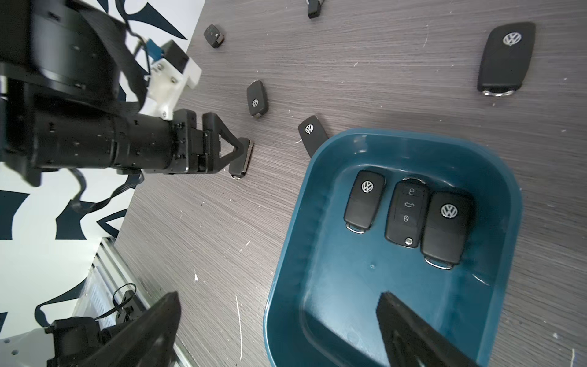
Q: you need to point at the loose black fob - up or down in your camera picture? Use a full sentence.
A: In image space, the end effector points at the loose black fob after moving up.
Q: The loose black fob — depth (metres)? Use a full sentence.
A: From the lens, the loose black fob is about 0.296 metres away.
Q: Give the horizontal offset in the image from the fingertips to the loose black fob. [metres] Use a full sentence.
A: Centering the tool tip on the loose black fob calls for a sideways translation of 0.038 metres right.
